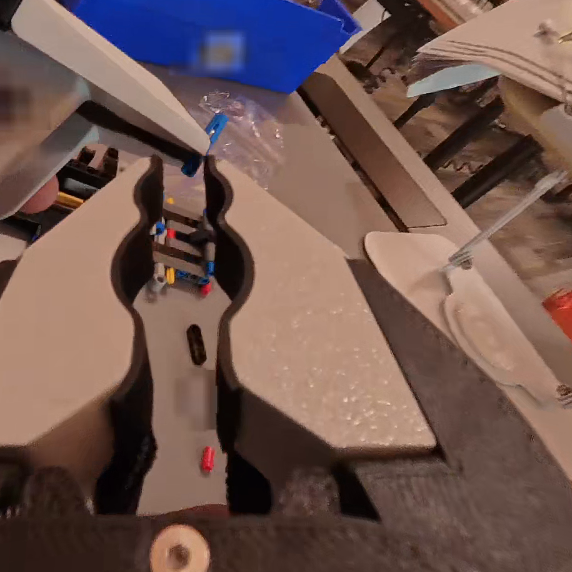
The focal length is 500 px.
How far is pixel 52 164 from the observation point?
149 mm

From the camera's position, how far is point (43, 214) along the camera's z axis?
25.5 centimetres

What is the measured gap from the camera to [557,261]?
3333 millimetres

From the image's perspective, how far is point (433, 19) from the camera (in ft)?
5.935

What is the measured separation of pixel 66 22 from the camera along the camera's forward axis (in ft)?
0.382

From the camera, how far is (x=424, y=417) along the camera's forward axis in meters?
0.076

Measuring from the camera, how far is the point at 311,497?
2.50 inches

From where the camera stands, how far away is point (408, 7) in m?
1.893

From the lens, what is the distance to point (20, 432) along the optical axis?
63mm

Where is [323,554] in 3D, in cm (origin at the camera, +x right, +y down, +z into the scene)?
(0.2, 2.5, 5.6)
